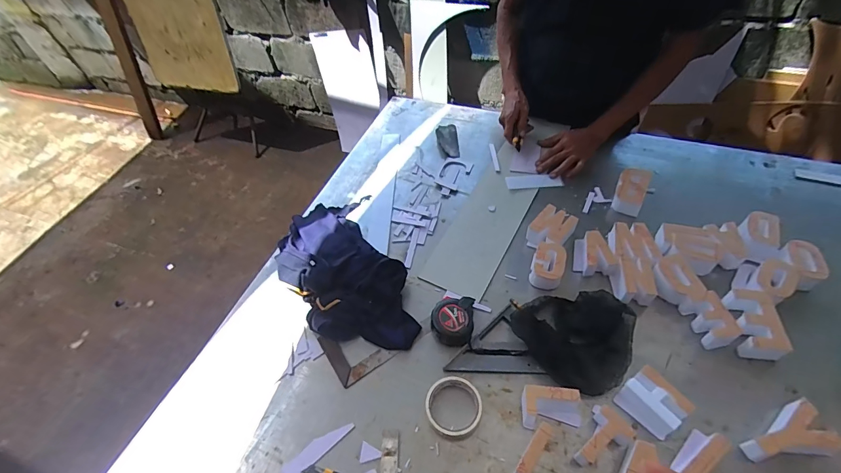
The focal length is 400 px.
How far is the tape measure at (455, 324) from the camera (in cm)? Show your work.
Opposite edges: (451, 297), (451, 346)
Physical size ≈ 9.0 cm
Size in the image = 346 − 297 = 49 px
Depth = focal length × physical size ÷ size in the image = 400 × 9.0 ÷ 49 = 73.5 cm
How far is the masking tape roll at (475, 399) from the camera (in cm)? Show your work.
Opposite edges: (453, 375), (453, 438)
Physical size ≈ 10.2 cm
Size in the image = 438 − 375 = 63 px
Depth = focal length × physical size ÷ size in the image = 400 × 10.2 ÷ 63 = 64.8 cm
